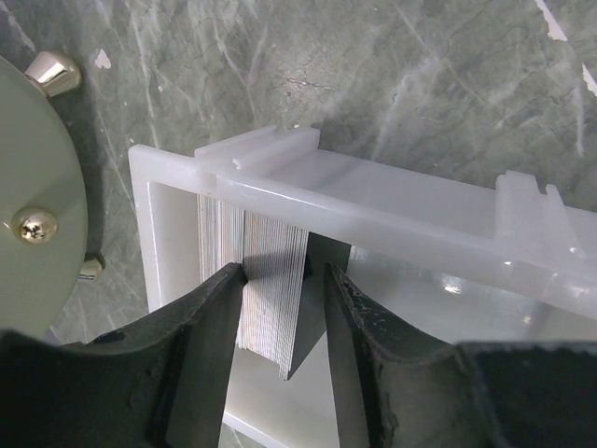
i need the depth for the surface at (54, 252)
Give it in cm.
Around 24.0 centimeters
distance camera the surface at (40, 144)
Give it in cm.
Around 20.7 centimeters
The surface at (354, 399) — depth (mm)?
Around 67 millimeters
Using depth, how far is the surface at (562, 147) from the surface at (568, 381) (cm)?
Around 13.3 centimeters
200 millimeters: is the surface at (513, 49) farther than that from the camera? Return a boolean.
False
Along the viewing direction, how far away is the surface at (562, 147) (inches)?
Around 5.2 inches
